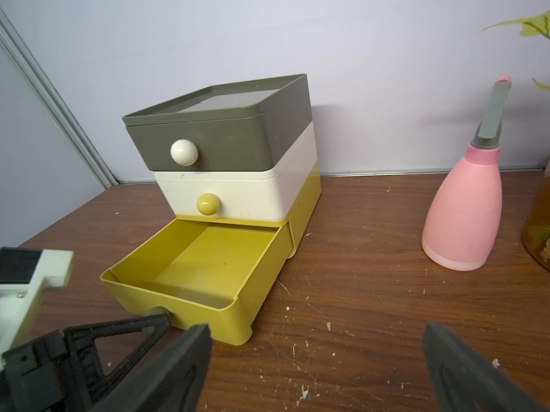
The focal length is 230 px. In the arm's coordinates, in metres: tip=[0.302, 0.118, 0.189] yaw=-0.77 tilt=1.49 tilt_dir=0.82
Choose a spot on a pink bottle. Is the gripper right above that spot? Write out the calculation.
Pink bottle: pixel (460, 229)
Where the gripper would land: below the image
Offset right in the image ≈ 0.166 m
Offset up in the image ≈ 0.174 m
Image right, in the arm's axes = (cos(yaw), sin(yaw)) = (cos(-0.77), sin(-0.77)) = (0.718, -0.696)
Image up, in the arm's axes = (-sin(yaw), cos(yaw)) = (0.696, 0.718)
Move = offset right × image right + offset up × image up = 0.166 × (0.718, -0.696) + 0.174 × (0.696, 0.718) = (0.240, 0.009) m
New position = tip + move = (0.302, 0.118) + (0.240, 0.009) = (0.542, 0.127) m
Distance to move = √(0.240² + 0.009²) = 0.240 m
Lined up (within 0.02 m)? 0.240 ≥ 0.02, so no
